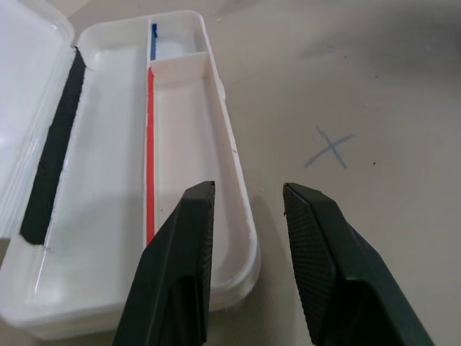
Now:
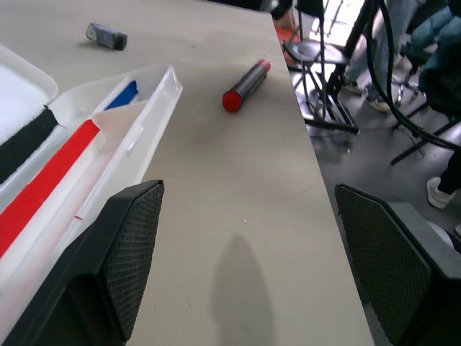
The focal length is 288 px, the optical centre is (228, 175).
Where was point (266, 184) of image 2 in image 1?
out of view
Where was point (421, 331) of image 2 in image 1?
on the gripper
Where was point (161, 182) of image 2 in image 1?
on the gripper
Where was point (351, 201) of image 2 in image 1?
on the gripper
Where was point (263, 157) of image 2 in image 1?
out of view
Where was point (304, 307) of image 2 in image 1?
out of view
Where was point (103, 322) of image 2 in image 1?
on the gripper
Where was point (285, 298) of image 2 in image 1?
out of view
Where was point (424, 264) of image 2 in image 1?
on the gripper
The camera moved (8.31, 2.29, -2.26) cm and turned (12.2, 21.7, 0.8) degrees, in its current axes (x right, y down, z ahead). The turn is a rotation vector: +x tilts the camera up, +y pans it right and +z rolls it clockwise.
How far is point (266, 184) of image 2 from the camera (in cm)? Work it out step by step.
Match in image 1: out of view, so can't triangulate
Depth ≈ 19.6 cm
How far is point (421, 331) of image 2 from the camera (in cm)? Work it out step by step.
Match in image 1: it moves with the camera, so can't triangulate
Depth ≈ 6.3 cm
